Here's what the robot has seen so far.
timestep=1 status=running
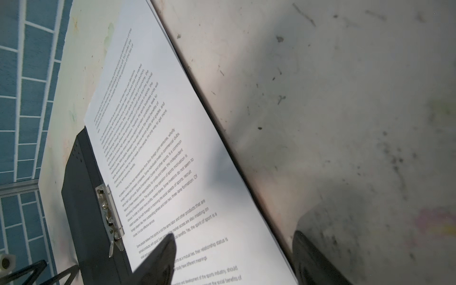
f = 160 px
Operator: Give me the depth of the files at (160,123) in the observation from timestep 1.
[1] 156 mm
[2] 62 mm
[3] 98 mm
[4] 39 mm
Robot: 1
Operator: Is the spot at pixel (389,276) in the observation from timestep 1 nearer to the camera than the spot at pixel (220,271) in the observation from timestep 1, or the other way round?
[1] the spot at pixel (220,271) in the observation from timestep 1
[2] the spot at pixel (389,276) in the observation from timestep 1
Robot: 2
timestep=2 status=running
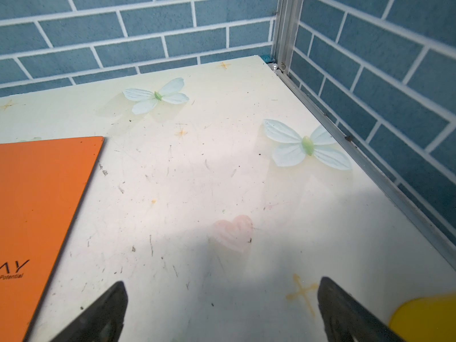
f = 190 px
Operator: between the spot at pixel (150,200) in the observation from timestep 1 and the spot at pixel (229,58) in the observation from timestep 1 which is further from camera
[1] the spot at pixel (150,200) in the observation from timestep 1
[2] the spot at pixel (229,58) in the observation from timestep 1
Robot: 1
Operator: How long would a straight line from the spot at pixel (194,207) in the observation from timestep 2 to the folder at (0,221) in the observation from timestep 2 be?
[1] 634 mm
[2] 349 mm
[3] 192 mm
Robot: 3
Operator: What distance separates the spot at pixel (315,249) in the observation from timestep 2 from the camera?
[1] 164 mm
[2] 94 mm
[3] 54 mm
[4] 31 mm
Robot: 1
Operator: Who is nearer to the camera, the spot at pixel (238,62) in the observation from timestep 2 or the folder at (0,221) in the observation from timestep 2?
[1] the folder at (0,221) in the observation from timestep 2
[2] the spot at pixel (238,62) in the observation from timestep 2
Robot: 1
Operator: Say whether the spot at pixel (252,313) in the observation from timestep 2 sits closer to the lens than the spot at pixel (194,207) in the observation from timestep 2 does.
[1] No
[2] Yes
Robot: 2
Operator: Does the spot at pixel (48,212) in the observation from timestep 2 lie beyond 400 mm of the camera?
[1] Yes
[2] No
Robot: 2
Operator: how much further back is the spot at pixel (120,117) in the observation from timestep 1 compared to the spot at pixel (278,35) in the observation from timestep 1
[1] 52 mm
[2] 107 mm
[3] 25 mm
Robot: 2
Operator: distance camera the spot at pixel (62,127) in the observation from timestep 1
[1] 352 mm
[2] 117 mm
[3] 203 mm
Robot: 1
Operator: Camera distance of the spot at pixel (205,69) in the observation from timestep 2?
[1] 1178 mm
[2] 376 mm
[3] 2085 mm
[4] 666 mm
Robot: 2
